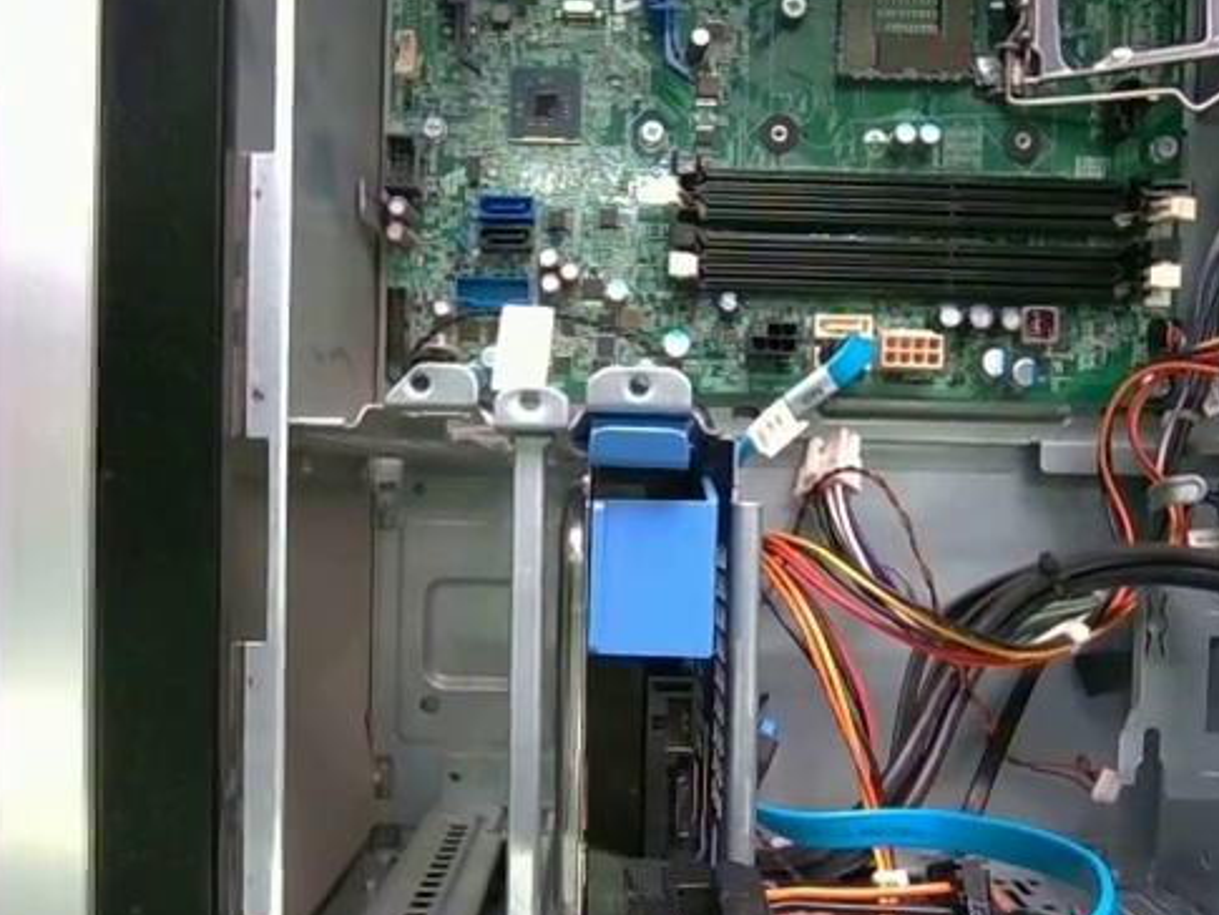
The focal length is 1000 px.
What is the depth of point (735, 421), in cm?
31.3
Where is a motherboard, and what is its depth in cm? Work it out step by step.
Location: (720, 131)
Endpoints: (389, 148), (1178, 159)
Size in pixels = √((1178 − 389)² + (159 − 148)²) = 789 px
Actual size ≈ 24.2 cm
Distance from the camera = focal length × actual size ÷ size in pixels = 1000 × 24.2 ÷ 789 = 30.7 cm
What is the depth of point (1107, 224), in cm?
29.9
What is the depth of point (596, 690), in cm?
17.1
